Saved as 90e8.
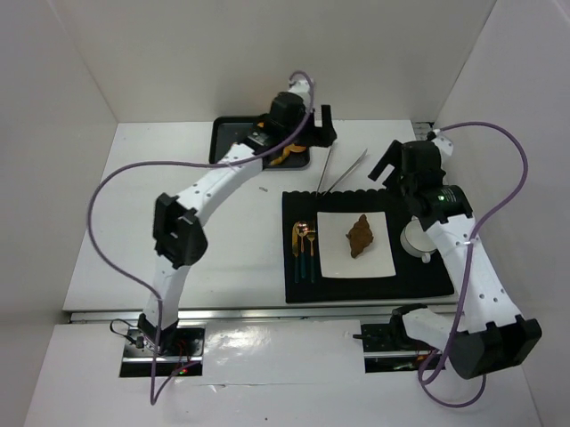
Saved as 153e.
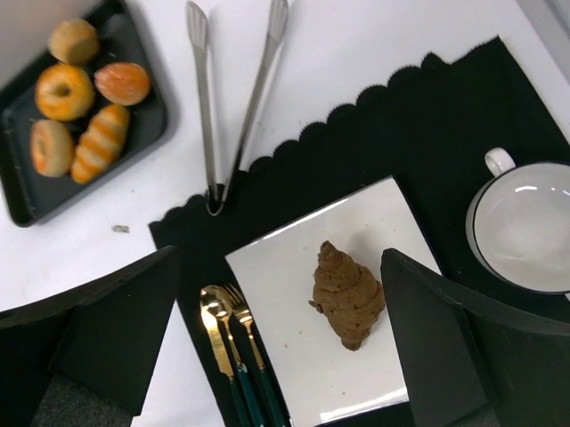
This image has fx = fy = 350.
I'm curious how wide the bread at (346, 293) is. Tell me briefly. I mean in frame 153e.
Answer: Somewhere near 6.7 cm.
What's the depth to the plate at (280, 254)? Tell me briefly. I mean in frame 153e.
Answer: About 39.7 cm.
